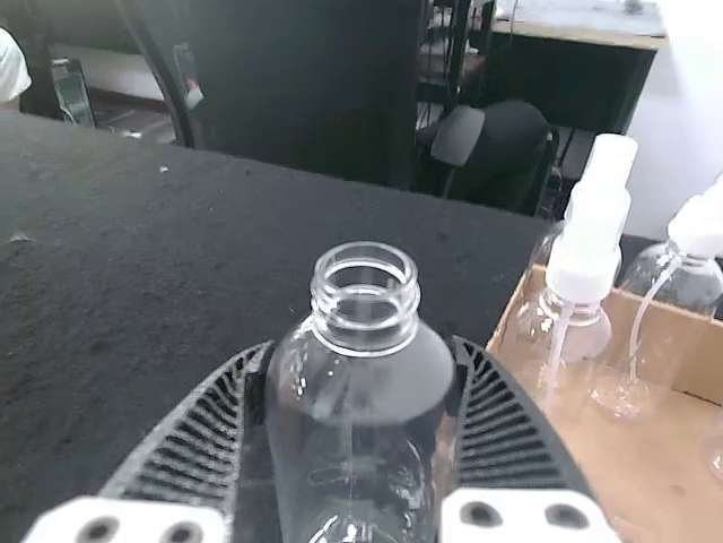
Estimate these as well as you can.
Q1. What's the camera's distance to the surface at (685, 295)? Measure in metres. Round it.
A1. 0.24 m from the camera.

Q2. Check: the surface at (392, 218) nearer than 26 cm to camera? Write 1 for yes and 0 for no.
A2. 0

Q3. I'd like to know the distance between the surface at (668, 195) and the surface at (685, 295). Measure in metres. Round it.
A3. About 1.52 m apart.

